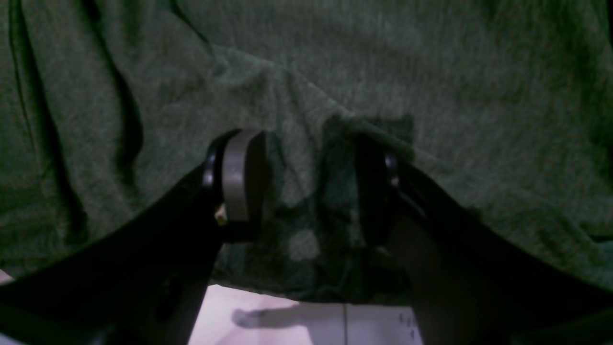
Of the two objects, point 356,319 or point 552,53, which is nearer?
point 552,53

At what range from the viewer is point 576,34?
91mm

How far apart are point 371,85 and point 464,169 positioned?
0.171 feet

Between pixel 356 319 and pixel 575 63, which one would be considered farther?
pixel 356 319

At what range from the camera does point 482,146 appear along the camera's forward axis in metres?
0.106

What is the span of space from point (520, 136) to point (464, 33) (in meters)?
0.046

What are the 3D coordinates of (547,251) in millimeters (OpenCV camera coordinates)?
(101, 33, 109)

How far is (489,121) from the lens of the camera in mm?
104

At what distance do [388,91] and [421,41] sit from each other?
0.022 metres

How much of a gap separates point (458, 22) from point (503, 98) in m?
0.034

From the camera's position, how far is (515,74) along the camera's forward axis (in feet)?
0.325

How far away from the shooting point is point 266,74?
0.110 metres

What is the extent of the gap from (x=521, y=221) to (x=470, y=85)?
0.060m

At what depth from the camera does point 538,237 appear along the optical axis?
0.108 meters

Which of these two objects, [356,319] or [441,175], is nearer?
[441,175]

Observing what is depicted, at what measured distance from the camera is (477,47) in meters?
0.098

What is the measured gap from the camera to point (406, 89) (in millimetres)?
105

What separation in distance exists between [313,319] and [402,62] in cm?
14.2

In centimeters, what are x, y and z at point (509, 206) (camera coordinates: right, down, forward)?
(8.3, 1.4, 10.7)

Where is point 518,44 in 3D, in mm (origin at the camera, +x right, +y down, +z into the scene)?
(79, -48, 96)

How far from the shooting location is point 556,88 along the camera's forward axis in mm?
98
